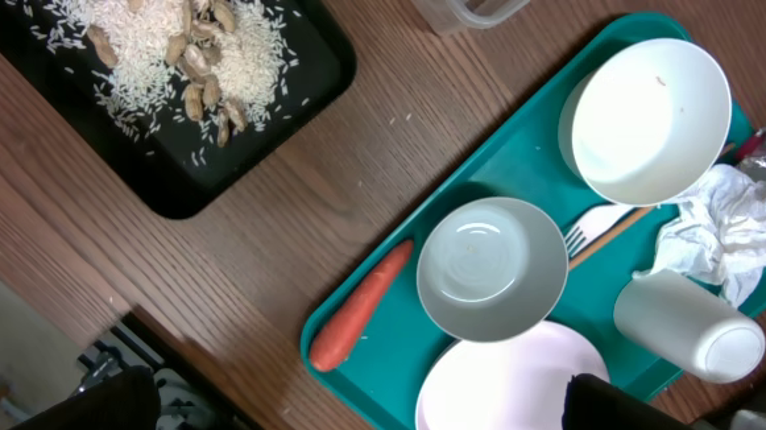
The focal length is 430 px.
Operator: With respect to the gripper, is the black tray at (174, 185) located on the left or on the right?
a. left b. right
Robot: a. left
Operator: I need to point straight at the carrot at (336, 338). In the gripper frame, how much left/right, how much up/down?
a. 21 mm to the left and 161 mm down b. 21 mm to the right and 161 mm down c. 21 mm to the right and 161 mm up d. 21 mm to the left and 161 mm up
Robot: a. 21 mm to the left and 161 mm down
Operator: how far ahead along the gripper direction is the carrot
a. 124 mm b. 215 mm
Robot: b. 215 mm
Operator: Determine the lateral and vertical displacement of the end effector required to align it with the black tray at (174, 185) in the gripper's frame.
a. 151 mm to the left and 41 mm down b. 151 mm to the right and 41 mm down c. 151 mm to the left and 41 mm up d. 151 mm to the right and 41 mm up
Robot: a. 151 mm to the left and 41 mm down
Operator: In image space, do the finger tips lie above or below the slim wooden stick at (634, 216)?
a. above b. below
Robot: b. below
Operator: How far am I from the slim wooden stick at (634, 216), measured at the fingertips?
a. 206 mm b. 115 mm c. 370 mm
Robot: c. 370 mm
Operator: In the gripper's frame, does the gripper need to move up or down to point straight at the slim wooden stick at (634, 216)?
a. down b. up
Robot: a. down
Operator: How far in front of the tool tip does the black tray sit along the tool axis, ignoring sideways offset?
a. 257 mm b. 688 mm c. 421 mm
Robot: a. 257 mm
